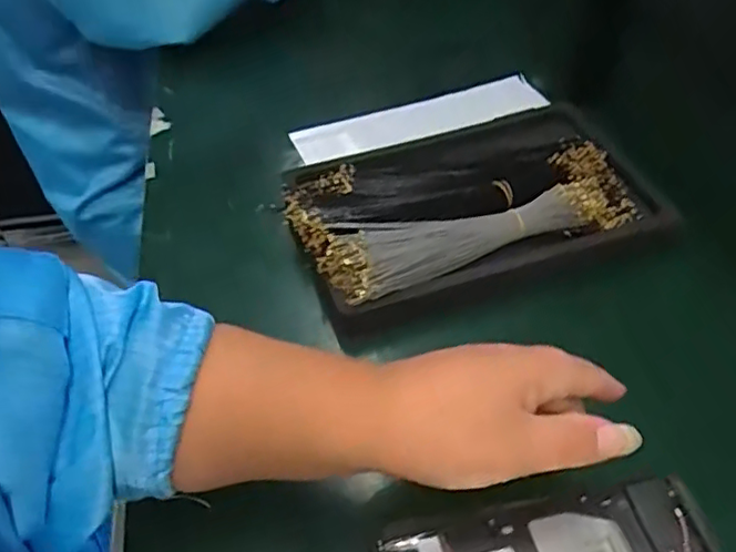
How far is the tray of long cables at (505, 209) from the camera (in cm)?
48.8
